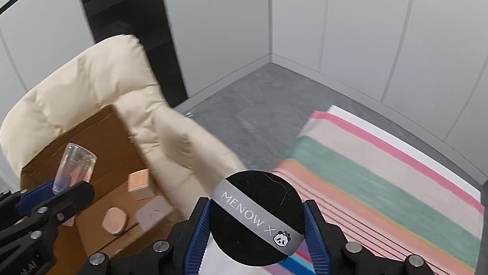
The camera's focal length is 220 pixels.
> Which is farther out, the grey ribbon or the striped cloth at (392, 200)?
The striped cloth.
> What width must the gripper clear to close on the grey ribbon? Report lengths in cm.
1.3 cm.
